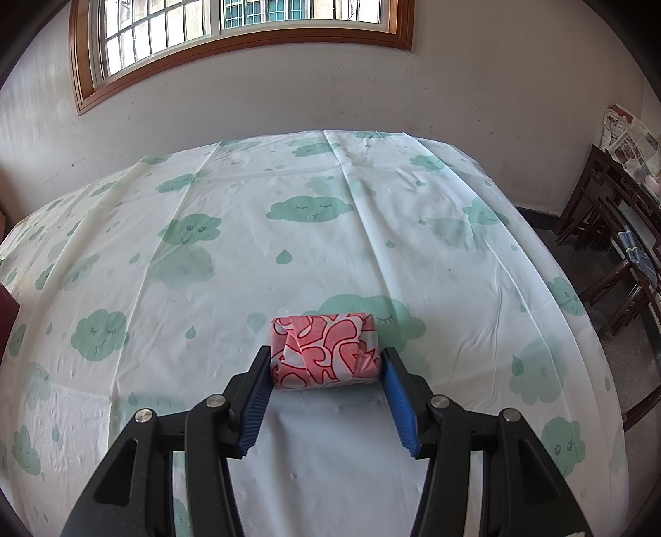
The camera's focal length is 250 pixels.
**Report the depth value at the pink patterned roll at column 324, row 351. Say it as you would aloud.**
ten centimetres

**How far does point column 233, row 91 sit from the pink patterned roll at column 324, row 351? Say it as you would aloud.**
one hundred seven centimetres

**How far from the camera would you say point column 303, row 350 is? Say it as you would aloud.**
eleven centimetres

**I want to know how far point column 514, row 399 is from the camera. Say it as you would aloud.**
eleven centimetres

**I want the one farther from the camera, point column 182, row 149 or point column 303, row 136.**
point column 182, row 149

**Say which is nearer to the lens: point column 285, row 394 or point column 233, row 91.**
point column 285, row 394

